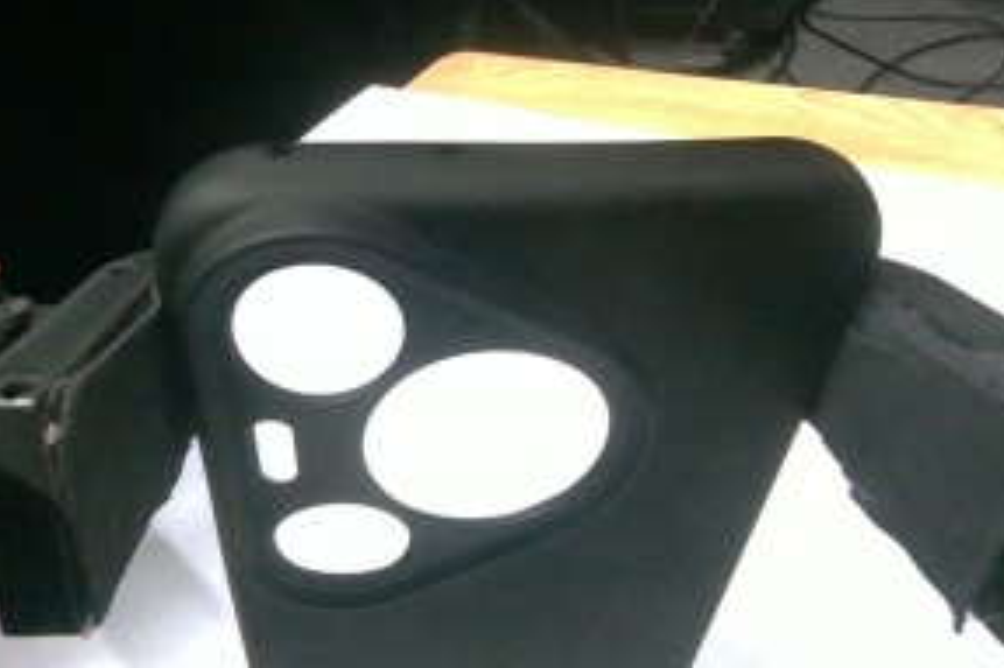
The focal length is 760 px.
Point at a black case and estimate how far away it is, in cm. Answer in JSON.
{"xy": [659, 264], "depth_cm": 7.7}
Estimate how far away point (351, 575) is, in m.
0.095
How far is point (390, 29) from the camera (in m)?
1.488
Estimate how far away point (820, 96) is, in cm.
47.5
